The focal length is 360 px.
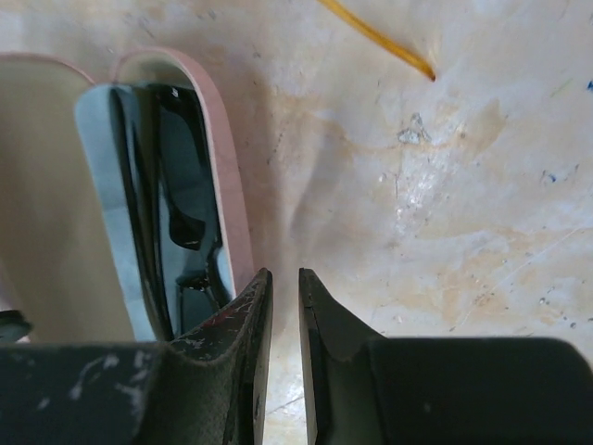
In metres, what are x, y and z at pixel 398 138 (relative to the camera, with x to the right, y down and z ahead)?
(0.041, -0.035, 0.146)

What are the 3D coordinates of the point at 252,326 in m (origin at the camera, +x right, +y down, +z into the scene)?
(-0.011, 0.025, 0.088)

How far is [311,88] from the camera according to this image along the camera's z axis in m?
0.142

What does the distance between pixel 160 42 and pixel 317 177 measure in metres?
0.083

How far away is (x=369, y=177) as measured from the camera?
155mm

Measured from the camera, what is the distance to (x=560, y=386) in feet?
0.104

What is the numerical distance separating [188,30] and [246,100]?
0.034 metres

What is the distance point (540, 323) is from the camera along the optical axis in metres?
0.173

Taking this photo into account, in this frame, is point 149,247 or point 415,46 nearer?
point 415,46

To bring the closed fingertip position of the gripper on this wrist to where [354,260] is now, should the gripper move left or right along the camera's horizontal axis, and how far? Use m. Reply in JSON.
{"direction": "right", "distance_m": 0.031}

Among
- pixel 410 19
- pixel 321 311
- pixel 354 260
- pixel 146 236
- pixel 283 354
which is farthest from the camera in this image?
pixel 283 354

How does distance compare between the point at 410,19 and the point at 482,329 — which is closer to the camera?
the point at 410,19

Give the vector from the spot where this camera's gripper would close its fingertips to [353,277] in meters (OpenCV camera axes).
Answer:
(0.032, 0.005, 0.029)

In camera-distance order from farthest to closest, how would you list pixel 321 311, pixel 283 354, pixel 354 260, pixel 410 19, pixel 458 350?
1. pixel 283 354
2. pixel 354 260
3. pixel 410 19
4. pixel 321 311
5. pixel 458 350

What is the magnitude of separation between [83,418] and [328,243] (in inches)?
5.74

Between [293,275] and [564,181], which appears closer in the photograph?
[564,181]

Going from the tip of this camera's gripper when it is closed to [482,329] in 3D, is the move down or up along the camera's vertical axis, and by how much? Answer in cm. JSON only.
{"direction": "down", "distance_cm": 3.2}

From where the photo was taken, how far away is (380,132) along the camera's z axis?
14.6 centimetres

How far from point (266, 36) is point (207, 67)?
0.027 metres

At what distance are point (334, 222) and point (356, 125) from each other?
0.044 metres

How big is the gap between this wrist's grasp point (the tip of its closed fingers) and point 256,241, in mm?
34

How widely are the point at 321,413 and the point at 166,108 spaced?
0.125m

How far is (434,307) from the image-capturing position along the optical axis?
178 millimetres

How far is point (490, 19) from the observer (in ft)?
0.405

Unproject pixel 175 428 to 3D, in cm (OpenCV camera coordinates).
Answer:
(-1.2, 2.1, 3.6)

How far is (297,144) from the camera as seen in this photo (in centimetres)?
15.3

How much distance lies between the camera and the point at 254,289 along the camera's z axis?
11.5cm
